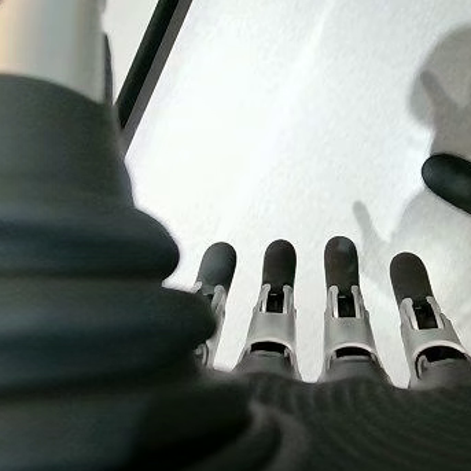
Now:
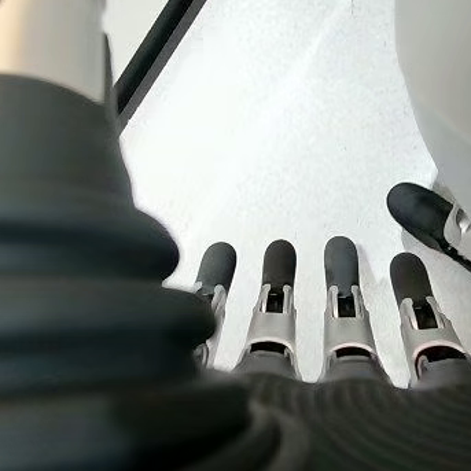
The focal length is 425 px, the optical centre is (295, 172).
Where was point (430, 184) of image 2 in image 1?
[462, 153]
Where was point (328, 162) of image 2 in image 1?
[353, 145]
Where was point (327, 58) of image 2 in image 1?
[335, 36]
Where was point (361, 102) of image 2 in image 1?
[378, 77]
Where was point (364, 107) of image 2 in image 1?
[382, 83]
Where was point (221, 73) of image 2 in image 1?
[226, 67]
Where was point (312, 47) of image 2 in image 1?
[317, 26]
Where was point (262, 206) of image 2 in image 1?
[292, 199]
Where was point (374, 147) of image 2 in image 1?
[398, 123]
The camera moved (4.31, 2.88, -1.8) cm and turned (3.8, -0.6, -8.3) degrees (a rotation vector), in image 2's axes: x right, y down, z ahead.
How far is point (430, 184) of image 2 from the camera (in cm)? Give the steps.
Same point in image 1: (462, 153)
Lens distortion: small
With the camera's turn undone = (462, 153) rotated by (-3.8, 0.6, 8.3) degrees = (466, 206)
Disparity in x = 466 − 430 = 36 px
Pixels from centre = 466 − 295 = 171 px
Depth = (focal length × move right − pixels from centre × move ahead) / disparity = (425 × 4.31 − 171 × (-1.8)) / 36 = (1831.75 − (-307.8)) / 36 = 2139.55 / 36 = 59.4 cm
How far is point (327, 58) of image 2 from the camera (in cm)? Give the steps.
Same point in image 1: (335, 36)
Lens distortion: small
With the camera's turn undone = (335, 36) rotated by (-3.8, 0.6, 8.3) degrees = (356, 74)
Disparity in x = 356 − 327 = 29 px
Pixels from centre = 356 − 295 = 61 px
Depth = (focal length × move right − pixels from centre × move ahead) / disparity = (425 × 4.31 − 61 × (-1.8)) / 29 = (1831.75 − (-109.8)) / 29 = 1941.55 / 29 = 67.0 cm
